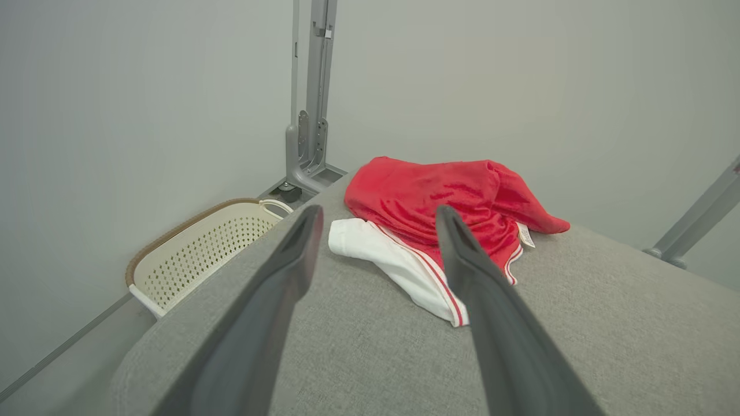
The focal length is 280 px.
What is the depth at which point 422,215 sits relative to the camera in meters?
0.318

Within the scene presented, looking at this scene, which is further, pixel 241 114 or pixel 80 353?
pixel 241 114

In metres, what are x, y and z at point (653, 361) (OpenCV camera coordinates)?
(0.265, 0.152, 0.247)

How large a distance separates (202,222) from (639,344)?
2.366ft

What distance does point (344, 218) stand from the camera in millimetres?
361

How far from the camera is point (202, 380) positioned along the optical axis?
0.051 m

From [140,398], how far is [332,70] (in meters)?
0.833

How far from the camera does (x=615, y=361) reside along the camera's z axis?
0.244 m

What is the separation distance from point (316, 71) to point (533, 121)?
61.1 centimetres

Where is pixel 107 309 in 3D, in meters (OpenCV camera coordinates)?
(-0.471, 0.199, 0.487)

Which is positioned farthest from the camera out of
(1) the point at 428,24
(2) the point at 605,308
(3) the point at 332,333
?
(1) the point at 428,24

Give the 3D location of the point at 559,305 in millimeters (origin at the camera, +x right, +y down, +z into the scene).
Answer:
(195, 110, 285)

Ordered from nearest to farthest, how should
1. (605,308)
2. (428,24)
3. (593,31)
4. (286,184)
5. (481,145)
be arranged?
1. (605,308)
2. (593,31)
3. (428,24)
4. (481,145)
5. (286,184)

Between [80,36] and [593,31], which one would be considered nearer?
[80,36]

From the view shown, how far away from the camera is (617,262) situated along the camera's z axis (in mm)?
366

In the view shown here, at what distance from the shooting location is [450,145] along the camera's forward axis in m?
0.782

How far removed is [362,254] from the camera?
283 mm

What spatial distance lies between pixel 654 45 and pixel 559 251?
0.493 m

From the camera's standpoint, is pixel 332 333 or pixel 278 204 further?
pixel 278 204

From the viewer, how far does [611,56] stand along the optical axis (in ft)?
1.798

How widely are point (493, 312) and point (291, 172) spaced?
885 millimetres

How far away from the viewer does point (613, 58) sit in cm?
54.8

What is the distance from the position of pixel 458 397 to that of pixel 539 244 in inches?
9.22
